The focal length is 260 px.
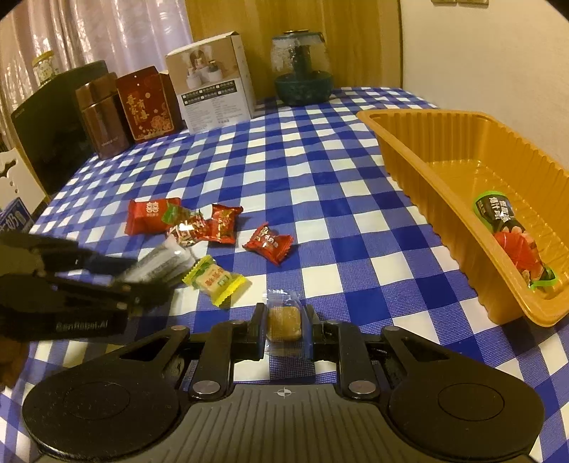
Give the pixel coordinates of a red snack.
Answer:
(519, 249)

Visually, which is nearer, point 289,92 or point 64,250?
point 64,250

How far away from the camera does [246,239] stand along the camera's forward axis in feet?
0.788

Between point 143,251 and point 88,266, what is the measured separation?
77mm

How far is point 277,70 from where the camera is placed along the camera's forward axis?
0.453 metres

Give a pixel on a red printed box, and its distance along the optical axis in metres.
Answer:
(145, 103), 0.458 metres

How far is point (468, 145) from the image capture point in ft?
0.911

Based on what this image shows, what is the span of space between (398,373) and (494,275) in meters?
0.110

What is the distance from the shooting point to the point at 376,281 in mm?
187

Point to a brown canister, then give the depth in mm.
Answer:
[99,114], 435 mm

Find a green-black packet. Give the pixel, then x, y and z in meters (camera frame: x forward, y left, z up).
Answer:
(498, 213), at (0.188, -0.202, 0.031)

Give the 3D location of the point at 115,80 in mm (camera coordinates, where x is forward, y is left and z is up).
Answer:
(404, 358, 357)

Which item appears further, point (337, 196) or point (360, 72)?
point (360, 72)

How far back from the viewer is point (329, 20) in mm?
448

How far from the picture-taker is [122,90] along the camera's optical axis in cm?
42.4

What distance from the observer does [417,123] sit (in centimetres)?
26.4

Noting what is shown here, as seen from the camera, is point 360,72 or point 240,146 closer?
point 240,146

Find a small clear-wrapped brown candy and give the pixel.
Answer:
(284, 322)

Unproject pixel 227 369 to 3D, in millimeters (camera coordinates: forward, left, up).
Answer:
(65, 15, -33)

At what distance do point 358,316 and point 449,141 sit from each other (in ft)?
0.881

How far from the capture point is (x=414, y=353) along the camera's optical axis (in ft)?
0.245

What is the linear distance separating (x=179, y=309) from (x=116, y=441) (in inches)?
6.68

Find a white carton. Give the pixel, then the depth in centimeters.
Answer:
(213,85), 42.5 centimeters
